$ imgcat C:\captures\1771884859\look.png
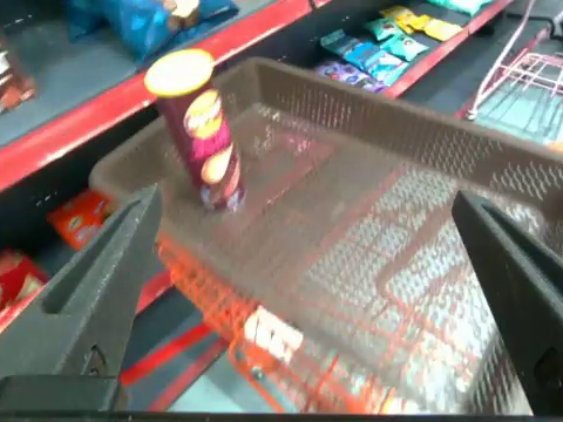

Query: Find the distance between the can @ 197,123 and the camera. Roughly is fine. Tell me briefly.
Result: Close to 39 centimeters.
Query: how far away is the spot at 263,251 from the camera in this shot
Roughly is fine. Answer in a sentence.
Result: The depth is 47 centimeters.
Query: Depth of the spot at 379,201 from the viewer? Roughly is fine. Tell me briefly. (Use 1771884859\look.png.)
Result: Around 50 centimeters.
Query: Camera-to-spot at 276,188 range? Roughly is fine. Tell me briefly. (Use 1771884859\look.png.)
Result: Around 53 centimeters.
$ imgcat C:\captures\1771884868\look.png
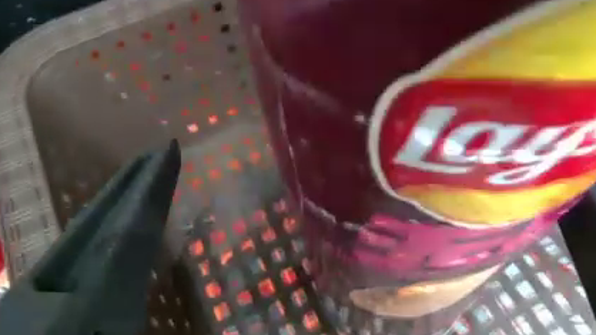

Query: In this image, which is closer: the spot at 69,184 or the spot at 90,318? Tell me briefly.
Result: the spot at 90,318
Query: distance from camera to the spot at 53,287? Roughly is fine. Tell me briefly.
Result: 8 centimeters from the camera.
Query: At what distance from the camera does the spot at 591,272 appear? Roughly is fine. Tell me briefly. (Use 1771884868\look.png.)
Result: Looks like 9 centimeters.
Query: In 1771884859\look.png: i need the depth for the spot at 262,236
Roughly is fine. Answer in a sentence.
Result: The camera is 48 centimeters from the spot at 262,236.
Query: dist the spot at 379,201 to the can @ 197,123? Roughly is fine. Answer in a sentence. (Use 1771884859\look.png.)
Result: I get 25 centimeters.
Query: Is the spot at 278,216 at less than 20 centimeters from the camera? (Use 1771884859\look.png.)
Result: no
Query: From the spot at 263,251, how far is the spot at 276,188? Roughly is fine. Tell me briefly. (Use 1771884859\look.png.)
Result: Approximately 10 centimeters.
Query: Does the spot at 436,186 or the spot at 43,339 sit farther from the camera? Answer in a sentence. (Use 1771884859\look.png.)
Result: The more distant is the spot at 436,186.
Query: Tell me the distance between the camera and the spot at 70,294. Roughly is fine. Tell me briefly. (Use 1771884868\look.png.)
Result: Roughly 8 centimeters.
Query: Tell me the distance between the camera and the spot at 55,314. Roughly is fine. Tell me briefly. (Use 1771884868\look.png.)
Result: Looks like 7 centimeters.
